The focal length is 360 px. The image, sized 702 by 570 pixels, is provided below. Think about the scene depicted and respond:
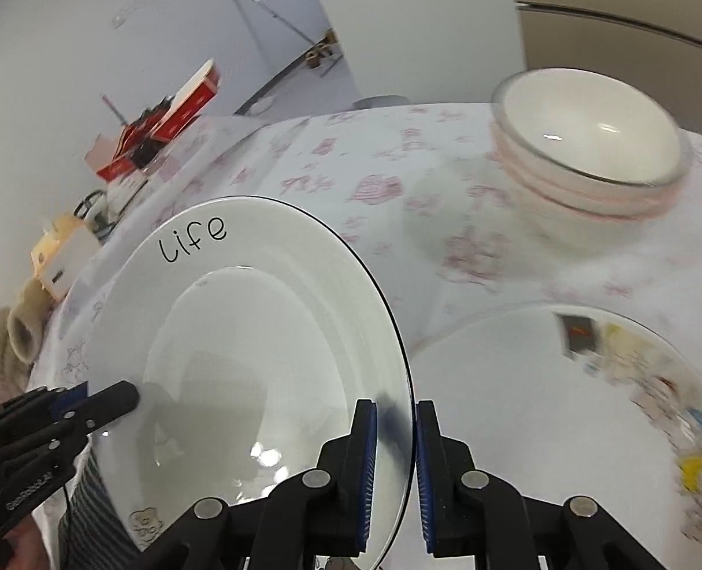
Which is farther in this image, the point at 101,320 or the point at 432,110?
the point at 432,110

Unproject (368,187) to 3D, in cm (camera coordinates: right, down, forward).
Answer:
(1.4, -8.5, 30.3)

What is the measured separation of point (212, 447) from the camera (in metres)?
0.17

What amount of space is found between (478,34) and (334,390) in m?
1.45

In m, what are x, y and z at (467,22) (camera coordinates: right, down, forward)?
(0.400, -1.022, 1.031)

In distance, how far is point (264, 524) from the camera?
0.195ft

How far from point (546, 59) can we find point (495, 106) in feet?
2.34

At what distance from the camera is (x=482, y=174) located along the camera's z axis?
265 millimetres

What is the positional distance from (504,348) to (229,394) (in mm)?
147

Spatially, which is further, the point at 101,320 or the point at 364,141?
the point at 364,141

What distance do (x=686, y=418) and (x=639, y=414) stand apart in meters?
0.03

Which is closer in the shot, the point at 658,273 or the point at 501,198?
the point at 658,273

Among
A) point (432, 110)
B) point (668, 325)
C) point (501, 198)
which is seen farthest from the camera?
point (432, 110)

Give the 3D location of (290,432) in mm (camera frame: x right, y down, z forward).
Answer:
(-29, 68, 154)

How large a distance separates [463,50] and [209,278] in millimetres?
1452

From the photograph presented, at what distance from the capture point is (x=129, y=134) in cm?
39.3

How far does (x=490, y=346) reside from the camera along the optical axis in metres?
0.17

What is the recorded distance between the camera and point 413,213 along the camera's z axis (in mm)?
267

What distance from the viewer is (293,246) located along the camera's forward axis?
6.28 inches

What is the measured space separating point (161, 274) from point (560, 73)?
282mm

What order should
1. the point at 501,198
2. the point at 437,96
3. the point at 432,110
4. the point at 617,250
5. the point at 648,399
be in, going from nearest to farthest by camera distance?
the point at 648,399, the point at 617,250, the point at 501,198, the point at 432,110, the point at 437,96

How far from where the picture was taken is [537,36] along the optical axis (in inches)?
22.59

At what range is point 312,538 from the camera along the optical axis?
0.06 metres
